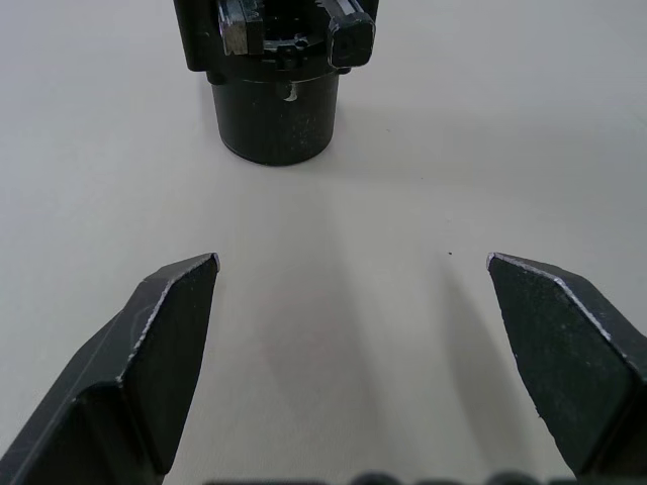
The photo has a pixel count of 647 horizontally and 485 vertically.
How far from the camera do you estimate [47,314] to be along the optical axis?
12.0 centimetres

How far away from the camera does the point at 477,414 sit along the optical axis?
107 millimetres

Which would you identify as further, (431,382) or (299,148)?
(299,148)

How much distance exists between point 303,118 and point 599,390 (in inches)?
4.92

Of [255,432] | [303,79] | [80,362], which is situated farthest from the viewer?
[303,79]

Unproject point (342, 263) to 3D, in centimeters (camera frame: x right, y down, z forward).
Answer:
(0.7, 0.8, 13.5)

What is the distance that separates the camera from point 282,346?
0.117 metres

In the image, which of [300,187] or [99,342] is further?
[300,187]

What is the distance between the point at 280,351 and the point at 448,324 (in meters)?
0.052

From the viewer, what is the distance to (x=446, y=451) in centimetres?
10.1

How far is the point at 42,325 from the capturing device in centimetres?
11.7

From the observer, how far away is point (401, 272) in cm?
13.4

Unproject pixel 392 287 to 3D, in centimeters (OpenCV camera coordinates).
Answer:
(2.3, 1.6, 13.0)

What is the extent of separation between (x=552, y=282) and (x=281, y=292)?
78mm

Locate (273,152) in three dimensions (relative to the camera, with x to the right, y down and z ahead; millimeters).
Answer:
(-20, -35, 161)

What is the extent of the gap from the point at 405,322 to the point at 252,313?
0.155 ft

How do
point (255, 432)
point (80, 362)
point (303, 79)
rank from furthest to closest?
point (303, 79) → point (255, 432) → point (80, 362)

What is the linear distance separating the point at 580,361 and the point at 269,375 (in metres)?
0.076

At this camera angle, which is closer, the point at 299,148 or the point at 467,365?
the point at 467,365

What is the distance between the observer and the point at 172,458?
0.070 meters

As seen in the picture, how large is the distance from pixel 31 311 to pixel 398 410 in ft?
0.369

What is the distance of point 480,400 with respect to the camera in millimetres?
109

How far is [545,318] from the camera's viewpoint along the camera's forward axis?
0.076m
